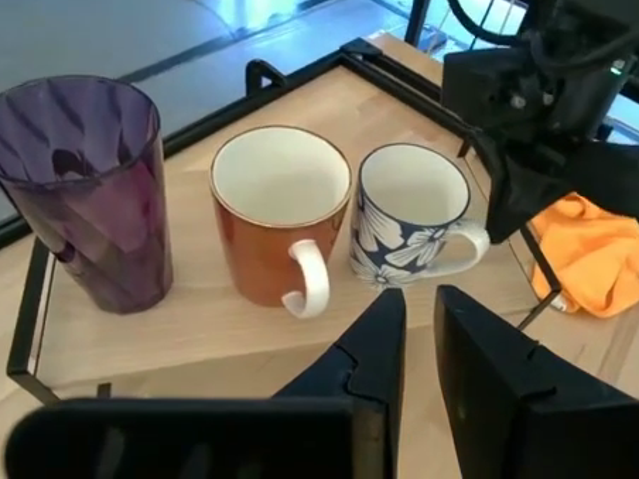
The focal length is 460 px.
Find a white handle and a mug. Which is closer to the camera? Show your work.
White handle: at (307, 304), depth ≈ 28.3 cm
Mug: at (282, 174), depth ≈ 31.6 cm
Comparison: 28.3 < 31.6
Closer: white handle
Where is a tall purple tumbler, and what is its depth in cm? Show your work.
Pixel: (61, 134)
Edge pixels: (22, 84), (170, 257)
Apparent size = √((170 − 22)² + (257 − 84)²) = 228 px
Physical size ≈ 13.6 cm
Depth = focal length × physical size / apparent size = 460 × 13.6 / 228 = 27.4 cm
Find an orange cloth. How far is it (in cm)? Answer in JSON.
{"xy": [598, 250], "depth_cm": 63.1}
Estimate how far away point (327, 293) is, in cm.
28.3
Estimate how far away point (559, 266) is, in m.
0.624
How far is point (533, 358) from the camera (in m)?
0.067
